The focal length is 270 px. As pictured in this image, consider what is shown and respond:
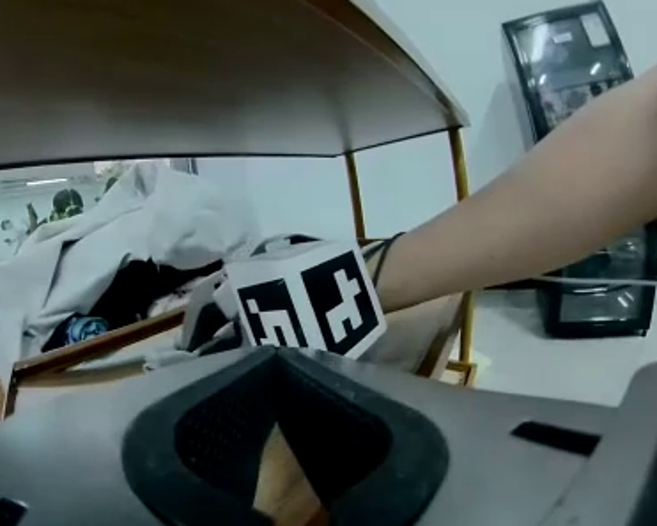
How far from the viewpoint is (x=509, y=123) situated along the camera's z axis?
0.99 metres

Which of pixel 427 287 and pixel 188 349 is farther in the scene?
pixel 188 349

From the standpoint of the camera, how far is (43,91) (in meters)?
0.06

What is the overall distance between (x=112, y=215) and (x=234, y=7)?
0.54m

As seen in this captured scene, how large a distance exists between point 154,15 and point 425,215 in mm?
1258

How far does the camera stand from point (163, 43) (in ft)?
0.23

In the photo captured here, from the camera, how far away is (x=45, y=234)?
0.35m

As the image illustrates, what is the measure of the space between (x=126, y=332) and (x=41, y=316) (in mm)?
210

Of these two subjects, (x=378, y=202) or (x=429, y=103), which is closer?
(x=429, y=103)

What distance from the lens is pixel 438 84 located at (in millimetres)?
190

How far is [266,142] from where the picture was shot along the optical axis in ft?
1.04

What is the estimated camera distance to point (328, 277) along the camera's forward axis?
0.15 meters

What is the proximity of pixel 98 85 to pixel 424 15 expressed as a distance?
5.046 ft

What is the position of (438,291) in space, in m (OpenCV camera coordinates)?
(0.079, 0.021, 0.194)

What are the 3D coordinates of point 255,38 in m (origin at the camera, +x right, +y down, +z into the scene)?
(-0.027, -0.094, 0.085)

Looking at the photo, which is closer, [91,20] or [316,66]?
[91,20]

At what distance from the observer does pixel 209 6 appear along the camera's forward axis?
5.8 cm
